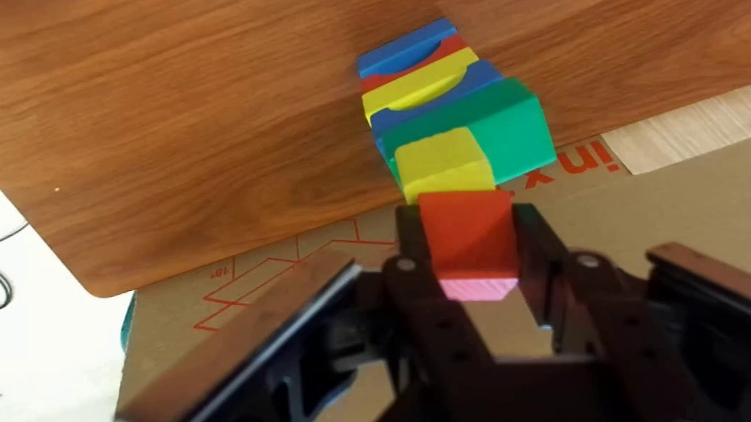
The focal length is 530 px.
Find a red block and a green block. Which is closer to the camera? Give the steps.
Red block: at (469, 235), depth ≈ 16.2 cm
Green block: at (515, 134), depth ≈ 20.1 cm
Depths: 16.2 < 20.1
Answer: red block
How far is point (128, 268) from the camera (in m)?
0.40
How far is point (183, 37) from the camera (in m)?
0.31
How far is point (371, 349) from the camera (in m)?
0.12
